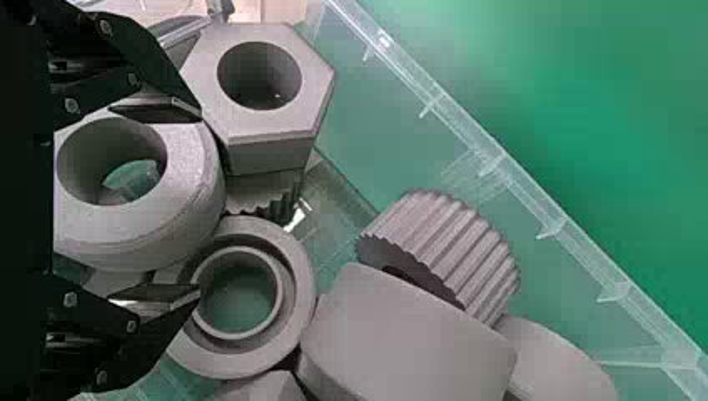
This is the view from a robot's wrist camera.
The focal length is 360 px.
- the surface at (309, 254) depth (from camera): 292 mm
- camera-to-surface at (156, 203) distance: 179 mm
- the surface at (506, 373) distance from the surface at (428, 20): 391 mm
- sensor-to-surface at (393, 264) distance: 230 mm
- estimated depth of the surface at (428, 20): 421 mm
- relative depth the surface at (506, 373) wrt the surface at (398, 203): -86 mm
